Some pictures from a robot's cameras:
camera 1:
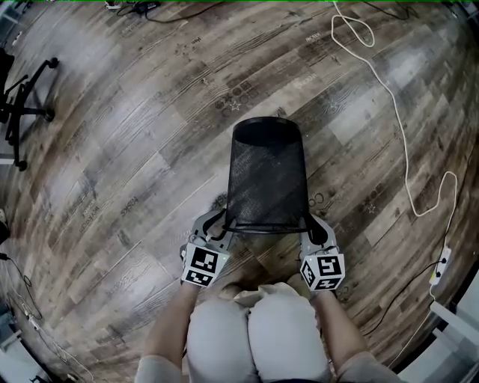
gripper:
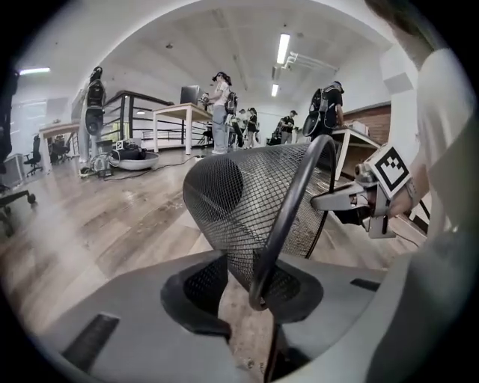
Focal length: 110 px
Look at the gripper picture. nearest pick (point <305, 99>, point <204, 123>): point <204, 123>
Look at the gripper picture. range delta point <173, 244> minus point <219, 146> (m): -1.74
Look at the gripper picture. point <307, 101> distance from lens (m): 4.22
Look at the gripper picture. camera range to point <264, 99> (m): 4.98
